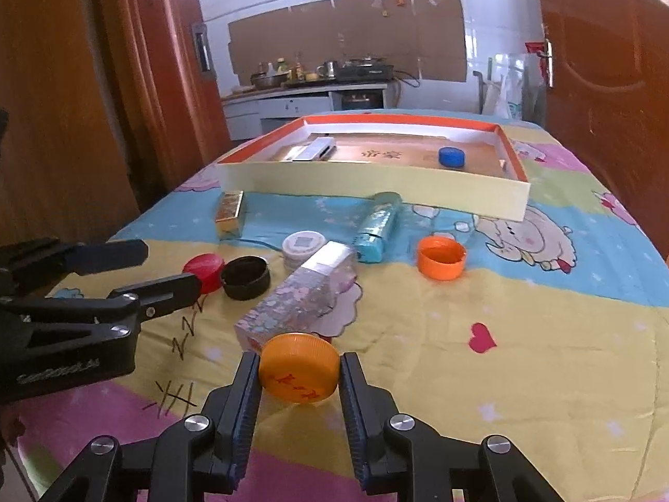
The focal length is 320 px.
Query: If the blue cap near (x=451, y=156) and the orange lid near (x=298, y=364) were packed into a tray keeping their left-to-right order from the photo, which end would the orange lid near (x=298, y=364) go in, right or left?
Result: left
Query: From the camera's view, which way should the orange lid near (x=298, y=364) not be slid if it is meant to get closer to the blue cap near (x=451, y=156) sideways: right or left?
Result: left
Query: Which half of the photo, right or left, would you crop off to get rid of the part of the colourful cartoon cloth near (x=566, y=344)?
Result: right
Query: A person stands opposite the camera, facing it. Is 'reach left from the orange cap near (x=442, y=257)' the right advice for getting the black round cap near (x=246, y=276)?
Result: no
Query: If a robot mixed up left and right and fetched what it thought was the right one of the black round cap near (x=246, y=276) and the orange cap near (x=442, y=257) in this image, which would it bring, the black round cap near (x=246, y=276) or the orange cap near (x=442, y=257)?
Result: the black round cap
